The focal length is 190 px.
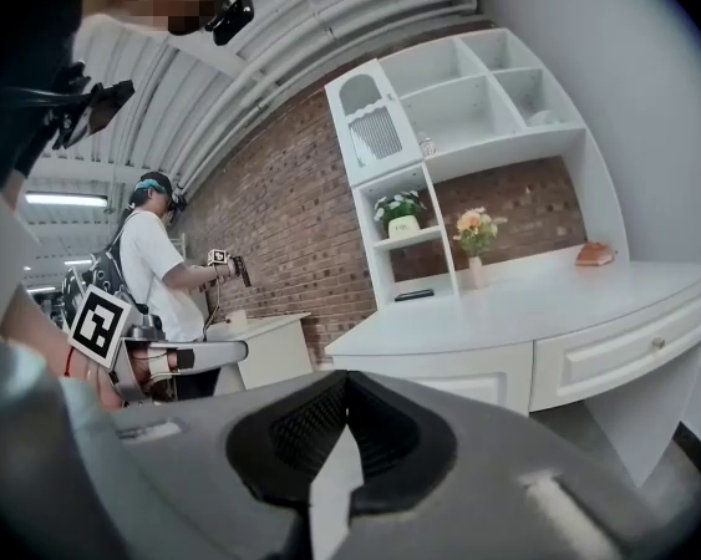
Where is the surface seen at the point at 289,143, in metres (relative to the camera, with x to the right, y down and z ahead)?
(-0.471, -1.057, 1.229)

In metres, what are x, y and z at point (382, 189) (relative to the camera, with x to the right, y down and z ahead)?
(0.136, -0.376, 0.734)

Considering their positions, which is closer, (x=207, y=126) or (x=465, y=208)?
(x=465, y=208)

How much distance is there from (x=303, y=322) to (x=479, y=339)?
1.176 metres

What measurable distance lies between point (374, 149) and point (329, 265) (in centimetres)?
70.1

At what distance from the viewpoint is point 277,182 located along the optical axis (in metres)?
1.301

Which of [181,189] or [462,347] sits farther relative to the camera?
[181,189]

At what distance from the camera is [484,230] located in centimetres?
55.6

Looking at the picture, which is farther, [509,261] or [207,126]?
[207,126]

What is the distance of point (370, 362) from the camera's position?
1.159 feet

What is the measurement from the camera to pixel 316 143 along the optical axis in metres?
1.124

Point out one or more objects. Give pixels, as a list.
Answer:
- knobbed drawer (629, 354)

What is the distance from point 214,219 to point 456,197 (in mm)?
2245

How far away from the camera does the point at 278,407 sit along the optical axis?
0.210 ft

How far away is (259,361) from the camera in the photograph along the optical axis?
830 mm

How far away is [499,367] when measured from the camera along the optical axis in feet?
0.813

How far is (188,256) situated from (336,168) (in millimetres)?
2515

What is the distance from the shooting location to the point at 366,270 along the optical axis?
105.9 cm
